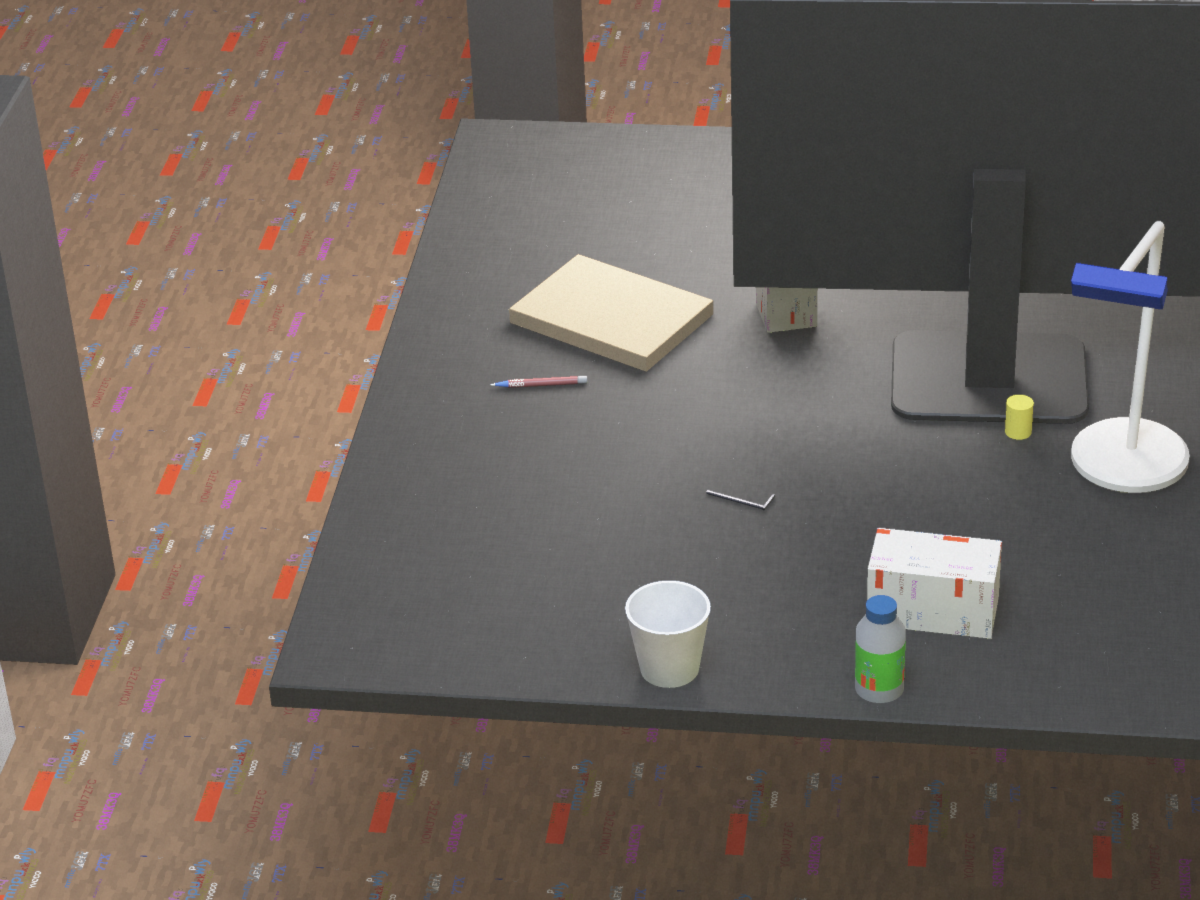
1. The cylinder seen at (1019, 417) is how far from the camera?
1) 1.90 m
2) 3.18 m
2
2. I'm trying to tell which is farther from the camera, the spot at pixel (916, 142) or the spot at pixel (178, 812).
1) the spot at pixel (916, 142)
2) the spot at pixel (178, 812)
2
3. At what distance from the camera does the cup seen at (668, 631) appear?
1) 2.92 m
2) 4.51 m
1
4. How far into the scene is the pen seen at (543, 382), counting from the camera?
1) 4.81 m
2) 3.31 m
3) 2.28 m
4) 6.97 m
2
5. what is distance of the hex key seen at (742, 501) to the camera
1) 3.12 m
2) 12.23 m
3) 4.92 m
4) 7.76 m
1
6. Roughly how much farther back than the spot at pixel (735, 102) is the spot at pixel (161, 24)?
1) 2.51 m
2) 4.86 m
1
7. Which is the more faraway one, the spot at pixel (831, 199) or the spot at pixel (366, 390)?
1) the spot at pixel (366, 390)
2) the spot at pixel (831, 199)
1
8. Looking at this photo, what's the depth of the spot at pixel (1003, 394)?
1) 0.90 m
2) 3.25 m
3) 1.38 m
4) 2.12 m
2
